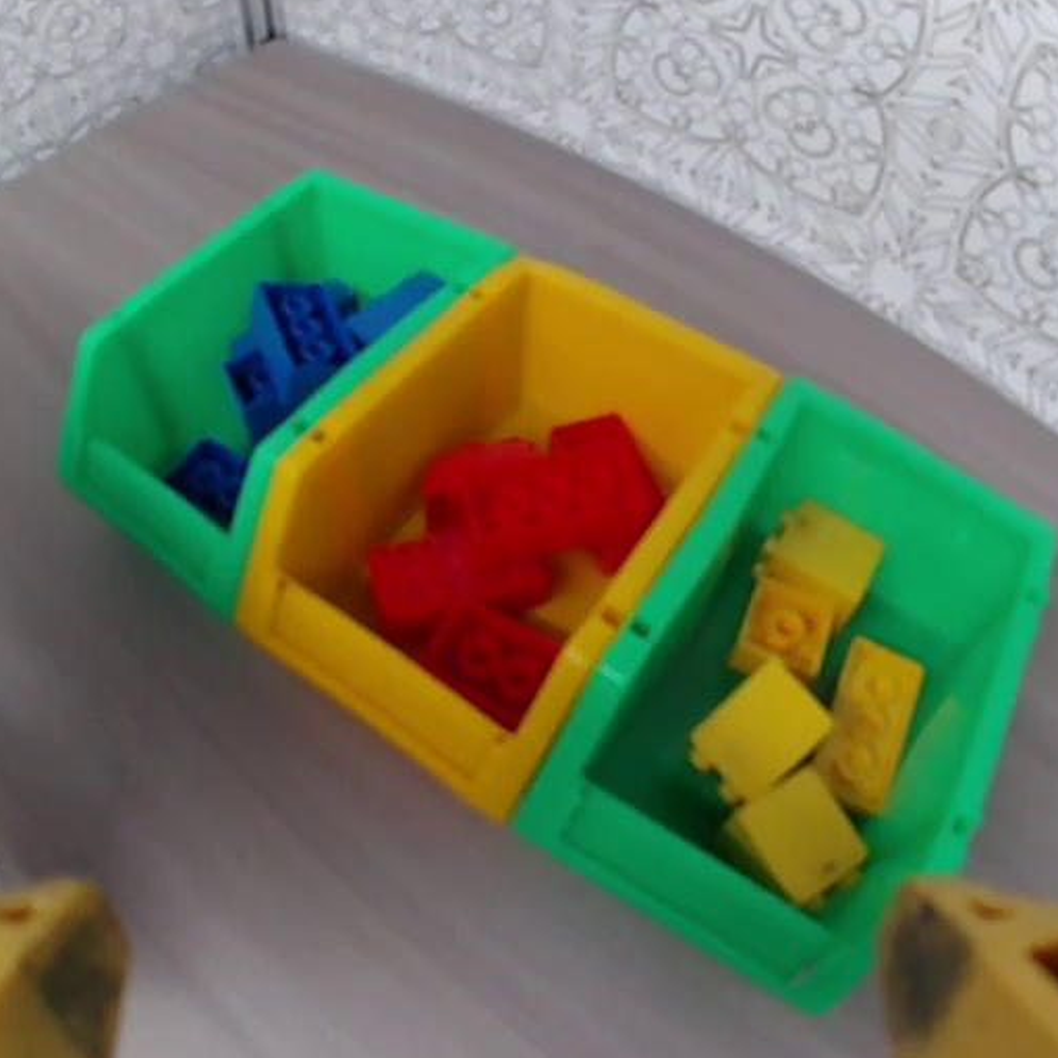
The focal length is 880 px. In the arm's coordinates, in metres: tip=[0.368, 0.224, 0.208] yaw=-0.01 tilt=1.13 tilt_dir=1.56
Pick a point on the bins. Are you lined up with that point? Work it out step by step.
Bins: at (312, 604)
Spot straight below the gripper: (522, 1035)
Error right in the picture: about -0.070 m
Error up in the picture: about 0.136 m
Picture right, in the arm's axes = (cos(yaw), sin(yaw)) = (cos(-0.01), sin(-0.01)) = (1.000, -0.010)
Picture up, in the arm's axes = (-sin(yaw), cos(yaw)) = (0.010, 1.000)
Move = error right * picture right + error up * picture up = -0.070 * (1.000, -0.010) + 0.136 * (0.010, 1.000) = (-0.069, 0.137) m
Goal = tip + move = (0.368, 0.224) + (-0.069, 0.137) = (0.299, 0.361) m
Distance to move = sqrt((-0.069)^2 + 0.137^2) = 0.153 m
Lined up (within 0.02 m)? 0.153 >= 0.02, so no
